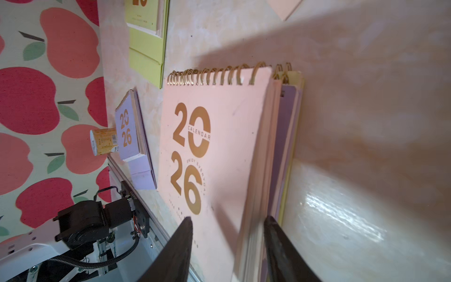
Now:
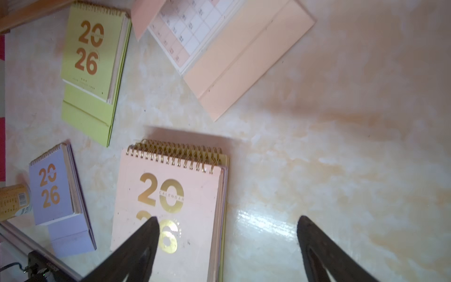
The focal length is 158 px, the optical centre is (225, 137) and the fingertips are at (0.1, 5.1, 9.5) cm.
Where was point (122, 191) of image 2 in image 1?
[163, 128]
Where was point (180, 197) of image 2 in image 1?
[207, 134]
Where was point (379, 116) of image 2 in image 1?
out of view
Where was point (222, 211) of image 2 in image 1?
[279, 163]
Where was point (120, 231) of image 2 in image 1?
[161, 171]
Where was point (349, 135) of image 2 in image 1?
out of view
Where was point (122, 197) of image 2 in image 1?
[163, 135]
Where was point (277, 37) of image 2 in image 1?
out of view
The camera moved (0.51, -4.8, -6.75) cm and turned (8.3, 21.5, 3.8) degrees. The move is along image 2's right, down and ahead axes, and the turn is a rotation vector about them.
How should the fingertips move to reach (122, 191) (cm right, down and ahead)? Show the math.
In image 1: (163, 128)
Lens distortion: small
With the camera's turn undone = (163, 128) rotated by (-8.3, -21.5, -3.8) degrees = (78, 160)
Disparity in x = 78 - 122 = -44 px
Pixels from centre = 78 - 225 = -147 px
Depth = (focal length · move right - pixels from centre · move ahead) / disparity = (158 · 0.51 - (-147) · (-6.75)) / (-44) = (80.58 - 992.25) / (-44) = -911.67 / (-44) = 20.7 cm
Right of the camera ≈ -13.6 cm
Down from the camera ≈ 6.6 cm
From the fingertips = (right, down, depth) - fingertips = (-13.6, 6.6, 20.7) - (0.1, 5.1, 9.5) = (-13.7, 1.5, 11.2) cm
Between the fingers? no
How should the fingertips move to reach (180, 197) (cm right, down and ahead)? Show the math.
In image 1: (207, 134)
Lens distortion: small, but non-square pixels can throw off triangulation
Estimated depth ≈ 18.0 cm
Right of the camera ≈ -5.1 cm
Down from the camera ≈ 6.4 cm
From the fingertips = (right, down, depth) - fingertips = (-5.1, 6.4, 18.0) - (0.1, 5.1, 9.5) = (-5.2, 1.3, 8.5) cm
Between the fingers? no
